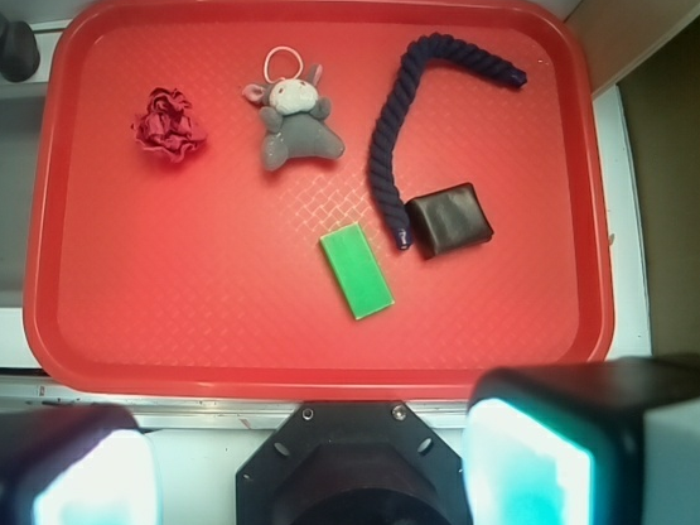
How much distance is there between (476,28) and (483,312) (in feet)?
0.735

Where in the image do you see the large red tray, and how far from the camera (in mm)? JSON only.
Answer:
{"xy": [186, 319], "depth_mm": 285}

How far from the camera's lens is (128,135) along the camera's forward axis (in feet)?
0.973

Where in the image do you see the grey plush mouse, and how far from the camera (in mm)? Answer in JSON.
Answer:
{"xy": [295, 124], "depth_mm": 276}

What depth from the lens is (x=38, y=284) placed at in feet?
0.868

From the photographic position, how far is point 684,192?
0.293 metres

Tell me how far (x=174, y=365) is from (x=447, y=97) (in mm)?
282

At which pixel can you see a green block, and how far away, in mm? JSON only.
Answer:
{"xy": [357, 273], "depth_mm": 287}

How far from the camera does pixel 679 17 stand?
0.785ft

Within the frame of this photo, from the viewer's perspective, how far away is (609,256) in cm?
30.9

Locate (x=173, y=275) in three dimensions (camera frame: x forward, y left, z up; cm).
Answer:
(28.8, 12.6, -0.9)

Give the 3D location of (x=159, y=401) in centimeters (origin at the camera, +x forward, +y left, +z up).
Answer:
(27.6, 13.2, -9.7)

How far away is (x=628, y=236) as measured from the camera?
1.076 ft

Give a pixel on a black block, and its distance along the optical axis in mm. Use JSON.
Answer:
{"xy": [449, 218], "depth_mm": 290}

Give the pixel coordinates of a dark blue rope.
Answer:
[391, 119]

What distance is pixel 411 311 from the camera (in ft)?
0.984

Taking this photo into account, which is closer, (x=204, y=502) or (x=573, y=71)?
(x=204, y=502)

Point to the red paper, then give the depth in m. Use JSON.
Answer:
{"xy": [168, 125], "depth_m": 0.265}

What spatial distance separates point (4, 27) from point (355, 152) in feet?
0.940

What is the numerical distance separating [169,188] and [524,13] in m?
0.306

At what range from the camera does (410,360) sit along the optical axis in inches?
11.66
